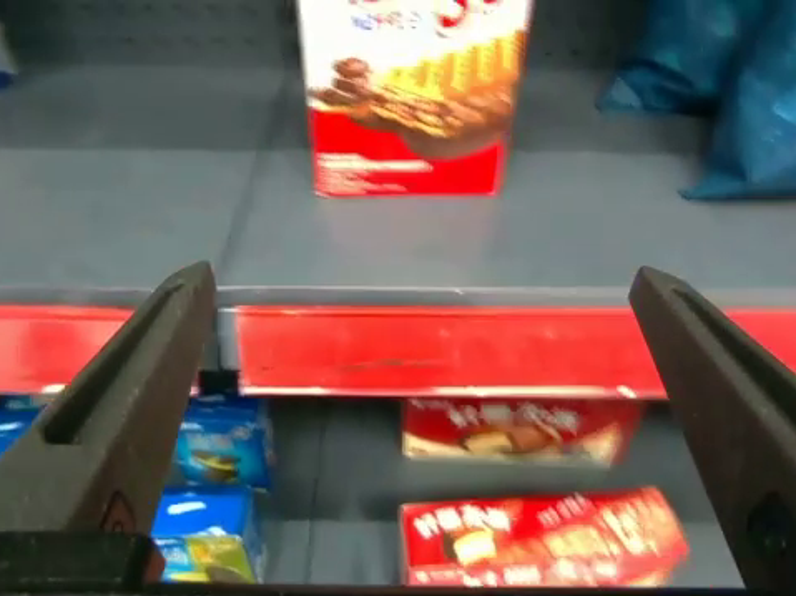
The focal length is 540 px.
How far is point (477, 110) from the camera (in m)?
0.294
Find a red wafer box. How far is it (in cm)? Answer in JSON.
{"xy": [599, 540], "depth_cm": 48.4}
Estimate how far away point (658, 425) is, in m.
0.717
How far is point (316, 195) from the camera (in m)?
0.316
